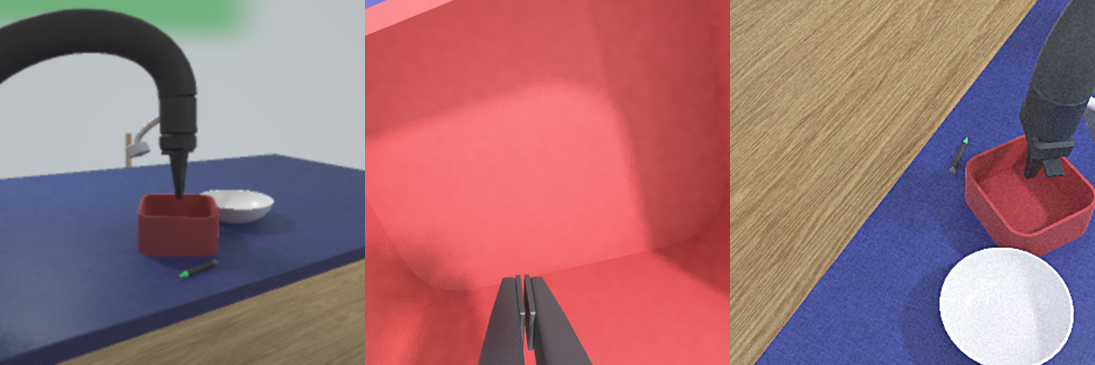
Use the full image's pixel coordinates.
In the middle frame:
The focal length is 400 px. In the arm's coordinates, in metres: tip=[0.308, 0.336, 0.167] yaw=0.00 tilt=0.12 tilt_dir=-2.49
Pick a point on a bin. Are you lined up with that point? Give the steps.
Bin: pixel (526, 176)
Spot straight below the gripper: (523, 159)
Offset right in the picture ≈ 0.002 m
Offset up in the picture ≈ -0.009 m
Picture right, in the arm's axes = (cos(yaw), sin(yaw)) = (cos(0.00), sin(0.00)) = (1.000, 0.000)
Picture up, in the arm's axes = (-sin(yaw), cos(yaw)) = (0.000, 1.000)
Move = offset right × picture right + offset up × picture up = 0.002 × (1.000, 0.000) + (-0.009) × (0.000, 1.000) = (0.002, -0.009) m
Target = tip + move = (0.308, 0.336) + (0.002, -0.009) = (0.310, 0.327) m
Length of the move = √(0.002² + (-0.009)²) = 0.009 m
Lined up (within 0.02 m)? 0.009 < 0.02, so yes
